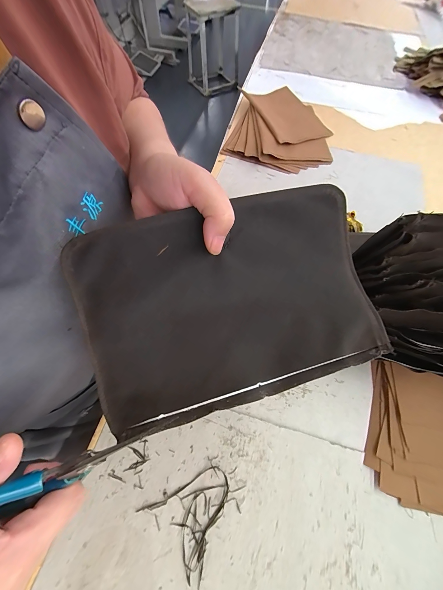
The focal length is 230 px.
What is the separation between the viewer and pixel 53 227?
0.169 metres

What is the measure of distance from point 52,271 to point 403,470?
1.229 feet

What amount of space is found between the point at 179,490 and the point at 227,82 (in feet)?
8.479

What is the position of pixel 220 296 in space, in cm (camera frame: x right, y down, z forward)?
(-0.1, 0.1, 18.9)

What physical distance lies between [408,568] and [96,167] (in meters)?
0.439

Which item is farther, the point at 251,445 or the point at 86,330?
the point at 251,445

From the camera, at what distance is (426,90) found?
1.859 ft

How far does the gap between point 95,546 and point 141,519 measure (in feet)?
0.133

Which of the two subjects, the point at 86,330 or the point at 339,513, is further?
the point at 339,513

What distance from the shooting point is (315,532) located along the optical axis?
8.71 inches

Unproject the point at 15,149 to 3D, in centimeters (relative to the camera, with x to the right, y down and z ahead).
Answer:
(-12.2, -8.6, 13.9)

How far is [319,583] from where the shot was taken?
0.676ft

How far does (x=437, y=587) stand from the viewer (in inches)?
8.21

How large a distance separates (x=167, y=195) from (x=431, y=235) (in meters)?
0.228

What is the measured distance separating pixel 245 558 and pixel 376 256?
30.0 centimetres

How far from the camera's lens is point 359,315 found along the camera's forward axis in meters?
0.192

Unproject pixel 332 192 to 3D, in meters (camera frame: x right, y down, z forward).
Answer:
(0.090, -0.083, 0.189)

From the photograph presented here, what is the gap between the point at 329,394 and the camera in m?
0.275

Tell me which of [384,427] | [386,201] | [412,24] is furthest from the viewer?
[412,24]

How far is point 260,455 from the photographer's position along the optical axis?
246 mm

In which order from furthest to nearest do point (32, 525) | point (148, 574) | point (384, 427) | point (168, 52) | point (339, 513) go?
point (168, 52), point (384, 427), point (339, 513), point (148, 574), point (32, 525)

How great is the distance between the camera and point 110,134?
194mm

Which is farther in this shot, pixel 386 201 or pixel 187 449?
pixel 386 201
